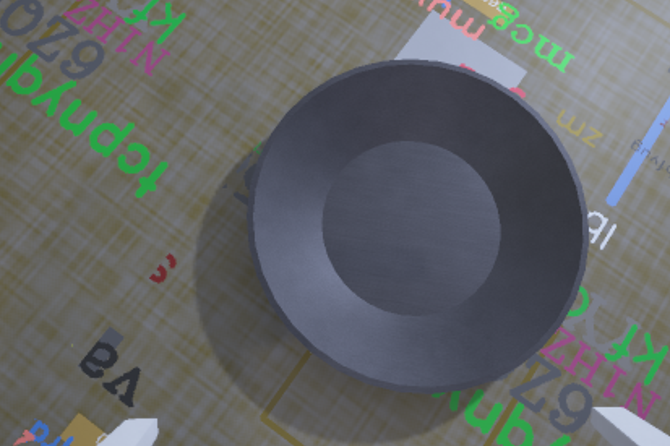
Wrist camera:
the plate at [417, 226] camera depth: 276 mm.
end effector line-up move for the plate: Right 35 mm, up 32 mm.
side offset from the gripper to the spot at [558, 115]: Right 117 mm.
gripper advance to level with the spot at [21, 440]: 115 mm.
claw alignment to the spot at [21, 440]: Left 153 mm, down 64 mm.
